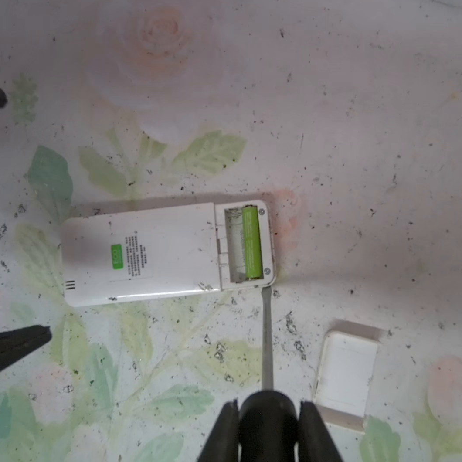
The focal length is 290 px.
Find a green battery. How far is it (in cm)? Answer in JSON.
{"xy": [248, 211], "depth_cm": 19.6}
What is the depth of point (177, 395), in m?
0.201
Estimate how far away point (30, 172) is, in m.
0.211
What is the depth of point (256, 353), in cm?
20.1
